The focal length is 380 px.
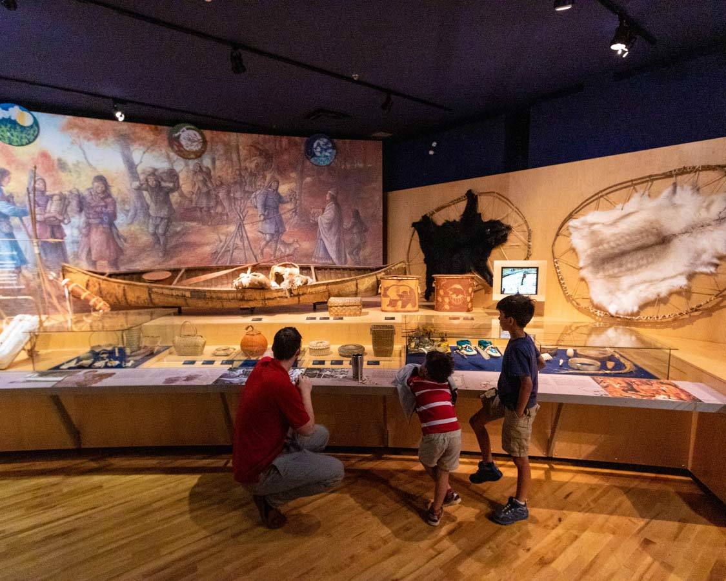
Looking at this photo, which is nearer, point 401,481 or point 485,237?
point 401,481

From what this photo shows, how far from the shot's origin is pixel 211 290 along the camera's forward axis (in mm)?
5137

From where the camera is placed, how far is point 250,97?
5875 millimetres

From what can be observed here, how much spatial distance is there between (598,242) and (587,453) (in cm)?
284

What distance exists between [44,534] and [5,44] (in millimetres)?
5123

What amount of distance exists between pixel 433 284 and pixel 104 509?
518 centimetres

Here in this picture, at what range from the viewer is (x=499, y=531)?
2721 mm

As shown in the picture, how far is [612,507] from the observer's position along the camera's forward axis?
2.99m

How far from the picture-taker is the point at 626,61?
16.0 feet

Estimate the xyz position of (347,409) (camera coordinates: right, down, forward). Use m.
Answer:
(-0.15, 1.18, 3.81)

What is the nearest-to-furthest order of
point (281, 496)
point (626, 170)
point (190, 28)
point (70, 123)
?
point (281, 496) < point (190, 28) < point (626, 170) < point (70, 123)

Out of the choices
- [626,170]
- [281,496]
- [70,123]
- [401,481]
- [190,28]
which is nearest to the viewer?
[281,496]

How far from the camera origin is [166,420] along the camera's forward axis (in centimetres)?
386

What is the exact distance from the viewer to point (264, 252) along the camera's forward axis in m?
7.30

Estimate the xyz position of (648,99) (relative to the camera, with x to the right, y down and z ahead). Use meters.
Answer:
(3.66, -2.45, 4.93)

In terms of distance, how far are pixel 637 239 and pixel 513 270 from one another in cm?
149

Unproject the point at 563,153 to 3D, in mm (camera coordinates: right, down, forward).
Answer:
(2991, -2050, 5750)

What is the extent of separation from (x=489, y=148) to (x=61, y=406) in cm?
693

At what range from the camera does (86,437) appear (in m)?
3.84

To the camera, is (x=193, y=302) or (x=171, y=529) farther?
(x=193, y=302)

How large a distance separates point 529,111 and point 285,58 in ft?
12.9

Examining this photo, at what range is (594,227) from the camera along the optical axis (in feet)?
16.8

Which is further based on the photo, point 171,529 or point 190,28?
point 190,28
